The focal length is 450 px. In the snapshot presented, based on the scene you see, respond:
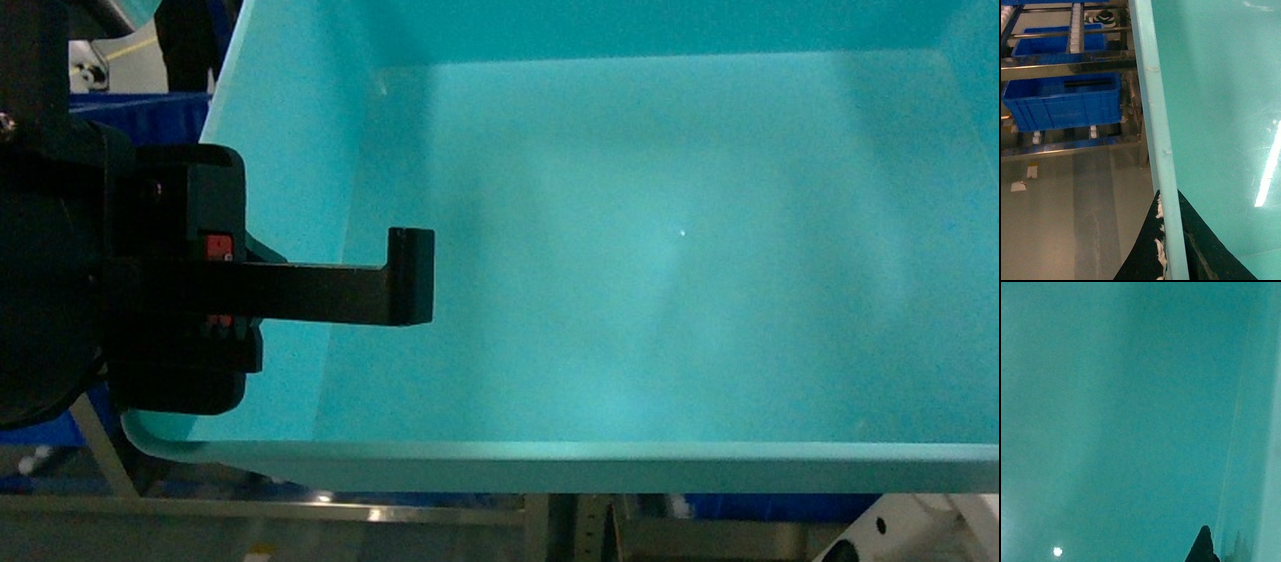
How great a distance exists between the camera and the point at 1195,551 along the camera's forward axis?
0.083m

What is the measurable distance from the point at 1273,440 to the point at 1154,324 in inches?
4.67

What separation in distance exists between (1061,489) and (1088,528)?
0.018m

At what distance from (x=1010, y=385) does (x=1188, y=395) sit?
72mm

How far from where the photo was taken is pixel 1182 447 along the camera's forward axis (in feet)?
0.544

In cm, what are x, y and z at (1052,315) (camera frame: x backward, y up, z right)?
(-18.9, 4.3, -3.6)

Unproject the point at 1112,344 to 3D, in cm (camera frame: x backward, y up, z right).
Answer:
(-18.1, 3.1, -1.1)

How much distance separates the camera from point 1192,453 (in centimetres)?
16.4

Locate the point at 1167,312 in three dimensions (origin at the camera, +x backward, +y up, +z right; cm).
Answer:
(-17.9, 4.3, 1.1)

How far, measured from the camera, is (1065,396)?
0.591 feet

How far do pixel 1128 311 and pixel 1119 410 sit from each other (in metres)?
0.041

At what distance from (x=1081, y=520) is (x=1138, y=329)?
0.253ft

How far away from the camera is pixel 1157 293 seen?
0.595 ft

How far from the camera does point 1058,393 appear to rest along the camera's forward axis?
0.593 ft

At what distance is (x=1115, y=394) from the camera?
17.6 centimetres

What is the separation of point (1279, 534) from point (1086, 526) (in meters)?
0.108

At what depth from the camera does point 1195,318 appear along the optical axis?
6.92 inches

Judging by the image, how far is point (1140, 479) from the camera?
0.547 feet
